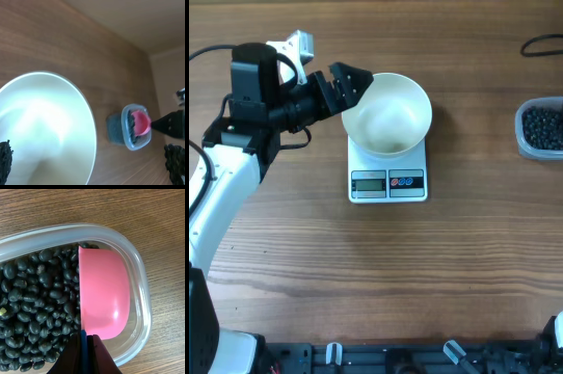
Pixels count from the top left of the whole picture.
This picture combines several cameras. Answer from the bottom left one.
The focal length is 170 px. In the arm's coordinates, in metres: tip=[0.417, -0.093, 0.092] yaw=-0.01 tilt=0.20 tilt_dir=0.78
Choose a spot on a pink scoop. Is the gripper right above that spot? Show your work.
Pink scoop: at (103, 294)
Spot straight below the gripper: (81, 323)
Error right in the image ≈ 0.016 m
Error up in the image ≈ 0.019 m
Image right, in the arm's axes = (cos(yaw), sin(yaw)) = (cos(-0.01), sin(-0.01)) = (1.000, -0.010)
Image up, in the arm's axes = (-sin(yaw), cos(yaw)) = (0.010, 1.000)
Move = error right · image right + error up · image up = 0.016 · (1.000, -0.010) + 0.019 · (0.010, 1.000) = (0.016, 0.019) m
New position = tip + move = (0.417, -0.093) + (0.016, 0.019) = (0.433, -0.074) m
Distance to move = √(0.016² + 0.019²) = 0.025 m
Lined up (within 0.02 m)? 0.025 ≥ 0.02, so no
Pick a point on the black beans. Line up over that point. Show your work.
Black beans: at (11, 312)
Spot straight below the gripper: (81, 323)
Error right in the image ≈ -0.052 m
Error up in the image ≈ 0.001 m
Image right, in the arm's axes = (cos(yaw), sin(yaw)) = (cos(-0.01), sin(-0.01)) = (1.000, -0.010)
Image up, in the arm's axes = (-sin(yaw), cos(yaw)) = (0.010, 1.000)
Move = error right · image right + error up · image up = -0.052 · (1.000, -0.010) + 0.001 · (0.010, 1.000) = (-0.052, 0.002) m
New position = tip + move = (0.417, -0.093) + (-0.052, 0.002) = (0.365, -0.091) m
Distance to move = √((-0.052)² + 0.002²) = 0.052 m
Lined up to begin with (within 0.02 m)? 0.052 ≥ 0.02, so no
